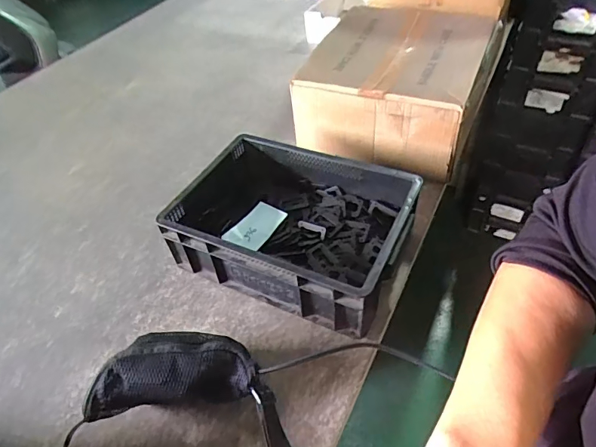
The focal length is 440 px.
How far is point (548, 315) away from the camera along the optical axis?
28.4cm

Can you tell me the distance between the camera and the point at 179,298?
0.690m

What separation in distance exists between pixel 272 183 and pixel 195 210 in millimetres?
147

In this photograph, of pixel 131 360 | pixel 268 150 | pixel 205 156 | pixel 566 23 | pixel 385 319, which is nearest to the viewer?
pixel 131 360

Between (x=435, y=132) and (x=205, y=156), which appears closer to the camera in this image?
(x=435, y=132)

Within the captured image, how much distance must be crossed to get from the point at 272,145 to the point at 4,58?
64.72 inches

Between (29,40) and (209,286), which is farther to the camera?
(29,40)

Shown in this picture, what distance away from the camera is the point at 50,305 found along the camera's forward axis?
692 mm

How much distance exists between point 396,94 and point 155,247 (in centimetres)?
50.2

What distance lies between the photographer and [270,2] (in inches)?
55.94

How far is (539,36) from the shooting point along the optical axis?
47.28 inches

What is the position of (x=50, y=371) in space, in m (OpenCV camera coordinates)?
(-0.350, 0.208, 0.614)

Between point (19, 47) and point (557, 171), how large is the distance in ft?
6.693

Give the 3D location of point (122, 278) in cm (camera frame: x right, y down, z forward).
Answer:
(-29.3, 9.1, 72.8)

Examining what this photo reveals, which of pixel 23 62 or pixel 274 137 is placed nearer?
pixel 274 137

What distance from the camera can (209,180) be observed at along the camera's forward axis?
2.479ft

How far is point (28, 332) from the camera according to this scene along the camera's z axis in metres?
0.659

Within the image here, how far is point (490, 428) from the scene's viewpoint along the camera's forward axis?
240 mm

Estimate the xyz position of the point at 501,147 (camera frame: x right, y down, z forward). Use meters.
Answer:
(0.671, -0.250, 1.437)

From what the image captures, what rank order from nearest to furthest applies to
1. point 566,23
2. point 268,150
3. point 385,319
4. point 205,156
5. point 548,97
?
point 385,319, point 268,150, point 205,156, point 566,23, point 548,97

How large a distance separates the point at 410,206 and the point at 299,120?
1.016 ft

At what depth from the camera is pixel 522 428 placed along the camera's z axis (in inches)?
9.34

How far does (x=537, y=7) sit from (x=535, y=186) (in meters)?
0.596
